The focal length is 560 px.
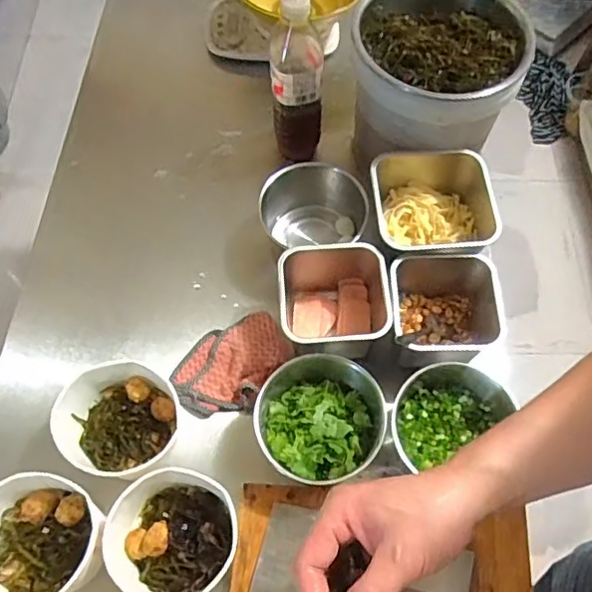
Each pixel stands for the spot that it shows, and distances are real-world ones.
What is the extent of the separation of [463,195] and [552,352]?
38.75 inches

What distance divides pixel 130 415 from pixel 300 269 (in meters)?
0.25

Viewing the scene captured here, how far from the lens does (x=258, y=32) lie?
0.88 m

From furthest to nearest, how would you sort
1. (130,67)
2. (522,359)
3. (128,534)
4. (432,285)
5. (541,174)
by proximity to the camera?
1. (541,174)
2. (522,359)
3. (130,67)
4. (432,285)
5. (128,534)

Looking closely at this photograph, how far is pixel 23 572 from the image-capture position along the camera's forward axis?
0.53 meters

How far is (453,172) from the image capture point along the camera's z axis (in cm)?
70.9

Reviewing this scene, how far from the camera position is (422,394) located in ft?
2.03

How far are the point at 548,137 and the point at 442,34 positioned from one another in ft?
4.97

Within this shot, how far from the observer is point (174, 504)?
55.3cm

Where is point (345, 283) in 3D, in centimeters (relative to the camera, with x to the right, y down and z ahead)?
(6.3, -1.4, 69.6)

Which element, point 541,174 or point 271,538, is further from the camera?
point 541,174

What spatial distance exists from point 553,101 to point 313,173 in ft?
5.49

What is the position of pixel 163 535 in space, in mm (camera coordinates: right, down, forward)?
(-125, 231, 534)

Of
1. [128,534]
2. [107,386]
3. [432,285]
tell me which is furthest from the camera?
[432,285]

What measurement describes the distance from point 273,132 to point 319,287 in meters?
0.26

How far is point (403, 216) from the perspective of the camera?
71.5 centimetres

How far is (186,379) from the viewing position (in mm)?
657

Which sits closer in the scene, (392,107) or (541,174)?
(392,107)

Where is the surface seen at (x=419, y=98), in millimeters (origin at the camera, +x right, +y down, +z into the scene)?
(134, -211, 607)

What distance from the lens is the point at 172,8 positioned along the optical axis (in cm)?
92.4

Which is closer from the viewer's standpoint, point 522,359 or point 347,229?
point 347,229

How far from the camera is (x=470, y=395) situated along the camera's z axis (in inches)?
24.05

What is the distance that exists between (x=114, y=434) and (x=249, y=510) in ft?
0.53
